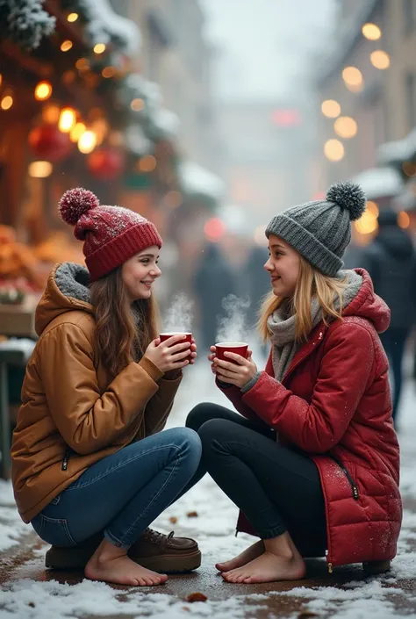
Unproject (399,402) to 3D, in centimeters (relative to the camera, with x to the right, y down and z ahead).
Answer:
(177, 86, 773)

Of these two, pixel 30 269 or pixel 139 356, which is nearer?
pixel 139 356

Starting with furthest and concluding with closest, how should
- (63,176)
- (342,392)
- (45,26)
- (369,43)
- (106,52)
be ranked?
(369,43)
(63,176)
(106,52)
(45,26)
(342,392)

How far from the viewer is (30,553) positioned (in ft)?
14.1

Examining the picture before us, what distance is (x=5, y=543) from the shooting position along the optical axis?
439cm

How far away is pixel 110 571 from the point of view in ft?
11.9

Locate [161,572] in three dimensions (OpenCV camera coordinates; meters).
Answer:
(-0.22, 1.21, 3.85)

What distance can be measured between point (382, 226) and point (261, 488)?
4.58 m

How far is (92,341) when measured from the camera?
366 cm

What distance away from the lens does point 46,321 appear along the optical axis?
373cm

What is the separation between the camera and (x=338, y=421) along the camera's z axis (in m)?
3.55

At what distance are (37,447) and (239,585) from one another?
107 centimetres

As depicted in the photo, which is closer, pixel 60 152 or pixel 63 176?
pixel 60 152

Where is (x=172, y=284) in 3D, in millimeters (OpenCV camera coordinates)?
(-813, -582, 19141)

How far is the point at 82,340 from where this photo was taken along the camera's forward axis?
359 cm

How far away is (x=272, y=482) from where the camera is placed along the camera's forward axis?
12.1ft

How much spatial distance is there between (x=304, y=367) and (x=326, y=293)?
0.35 meters

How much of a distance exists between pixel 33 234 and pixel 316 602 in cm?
910

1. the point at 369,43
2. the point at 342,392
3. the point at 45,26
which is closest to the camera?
the point at 342,392

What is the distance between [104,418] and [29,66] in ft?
16.1

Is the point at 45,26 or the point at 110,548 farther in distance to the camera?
the point at 45,26

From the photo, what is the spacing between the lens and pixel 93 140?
32.6 feet

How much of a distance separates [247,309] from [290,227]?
40.5 feet
